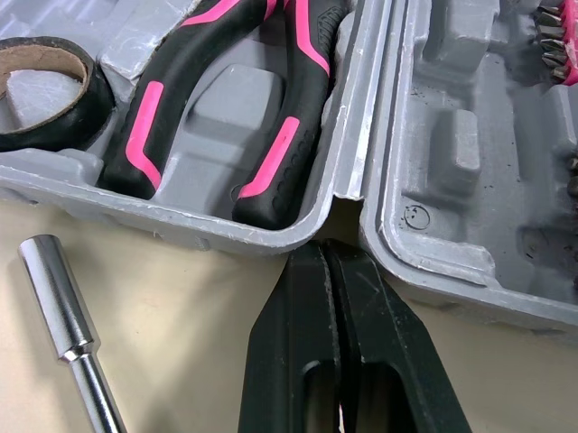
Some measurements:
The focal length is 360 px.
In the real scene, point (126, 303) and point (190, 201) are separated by 0.031 m, point to point.
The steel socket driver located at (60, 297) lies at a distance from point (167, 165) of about 0.044 m.
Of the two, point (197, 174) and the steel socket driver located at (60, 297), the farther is point (197, 174).
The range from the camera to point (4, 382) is 0.080 m.
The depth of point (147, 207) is 0.079 m.
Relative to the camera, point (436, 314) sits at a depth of 0.094 m.
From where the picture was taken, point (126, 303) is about 0.090 m away.
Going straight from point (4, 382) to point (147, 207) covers 0.052 m.
